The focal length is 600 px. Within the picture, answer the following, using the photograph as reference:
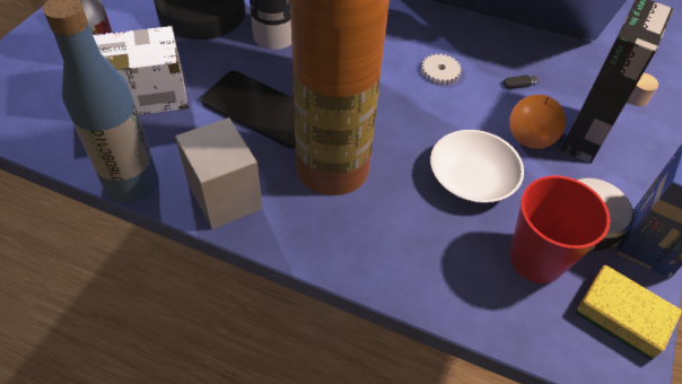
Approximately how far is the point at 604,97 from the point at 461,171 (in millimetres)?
182

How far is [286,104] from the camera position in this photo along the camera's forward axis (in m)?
0.778

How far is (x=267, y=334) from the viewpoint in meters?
1.308

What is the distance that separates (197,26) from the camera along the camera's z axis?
0.838 meters

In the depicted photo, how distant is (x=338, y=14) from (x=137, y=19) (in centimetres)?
47.3

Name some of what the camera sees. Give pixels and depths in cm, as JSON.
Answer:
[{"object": "plug", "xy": [519, 81], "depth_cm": 82.2}, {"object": "phone", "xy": [253, 106], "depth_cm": 77.3}, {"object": "bowl", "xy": [477, 166], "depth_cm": 73.2}]

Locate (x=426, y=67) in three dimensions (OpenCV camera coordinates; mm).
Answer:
(118, -172, 833)

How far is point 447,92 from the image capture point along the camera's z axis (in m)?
0.818

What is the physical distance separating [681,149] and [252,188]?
17.54 inches

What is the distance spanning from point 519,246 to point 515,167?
0.135 meters

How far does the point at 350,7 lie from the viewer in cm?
51.2

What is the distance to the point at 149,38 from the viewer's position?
0.742 meters

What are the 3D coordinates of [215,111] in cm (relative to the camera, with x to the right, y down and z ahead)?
(-15.8, -10.1, 77.7)

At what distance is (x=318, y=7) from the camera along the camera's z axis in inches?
20.26

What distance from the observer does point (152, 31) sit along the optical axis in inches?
29.56
